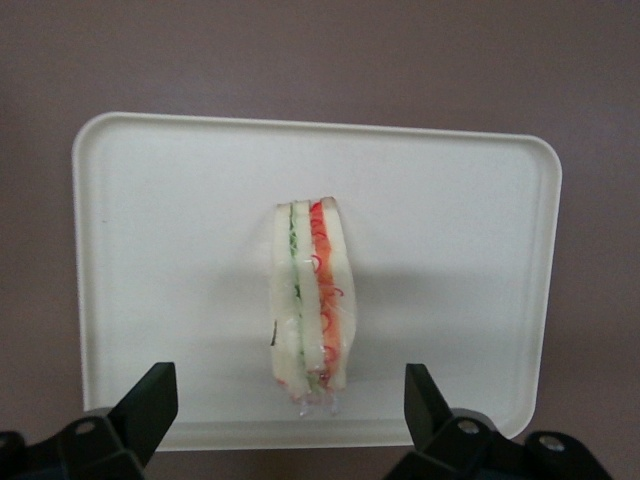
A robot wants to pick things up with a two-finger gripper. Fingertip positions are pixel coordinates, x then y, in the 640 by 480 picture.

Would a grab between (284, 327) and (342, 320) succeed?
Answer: No

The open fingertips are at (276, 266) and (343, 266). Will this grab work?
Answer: No

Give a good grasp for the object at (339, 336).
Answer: [[251, 311], [374, 299]]

